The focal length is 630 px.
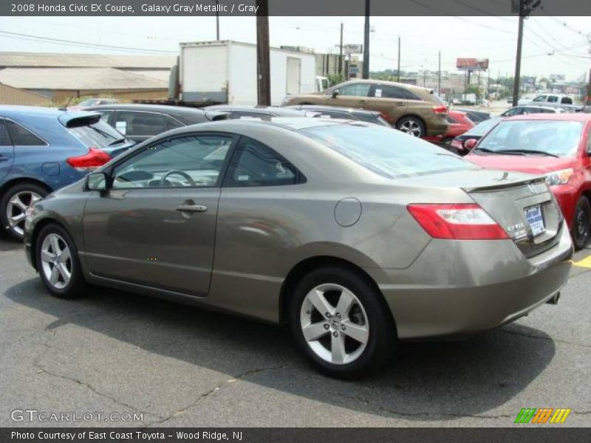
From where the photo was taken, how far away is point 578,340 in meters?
4.54

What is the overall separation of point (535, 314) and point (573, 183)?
2.69 meters

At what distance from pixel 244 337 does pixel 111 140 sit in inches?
182

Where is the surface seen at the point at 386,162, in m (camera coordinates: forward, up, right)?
(4.15, 0.39, 0.60)

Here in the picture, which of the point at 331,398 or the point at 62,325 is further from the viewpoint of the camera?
the point at 62,325

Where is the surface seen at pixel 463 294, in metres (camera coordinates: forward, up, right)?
(3.42, -0.40, 0.92)

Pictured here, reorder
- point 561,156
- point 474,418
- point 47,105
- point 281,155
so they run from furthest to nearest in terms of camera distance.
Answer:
point 47,105
point 561,156
point 281,155
point 474,418

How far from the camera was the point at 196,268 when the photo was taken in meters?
4.43

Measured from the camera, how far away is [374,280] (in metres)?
3.59

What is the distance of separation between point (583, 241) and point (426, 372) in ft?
14.9

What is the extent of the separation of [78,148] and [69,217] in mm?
2798

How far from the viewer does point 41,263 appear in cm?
572

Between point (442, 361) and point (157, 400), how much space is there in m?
1.86

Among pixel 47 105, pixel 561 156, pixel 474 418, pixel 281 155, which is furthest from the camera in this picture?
pixel 47 105

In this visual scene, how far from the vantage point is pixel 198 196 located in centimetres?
446

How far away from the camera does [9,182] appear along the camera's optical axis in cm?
783

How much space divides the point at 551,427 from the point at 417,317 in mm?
881

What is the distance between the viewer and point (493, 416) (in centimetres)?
341

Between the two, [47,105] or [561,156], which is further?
[47,105]

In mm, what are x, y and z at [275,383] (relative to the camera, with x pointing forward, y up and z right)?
(3875, -1002, -121)

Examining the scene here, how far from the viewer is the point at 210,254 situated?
434cm

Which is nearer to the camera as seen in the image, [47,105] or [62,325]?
[62,325]

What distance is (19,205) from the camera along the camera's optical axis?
784 cm
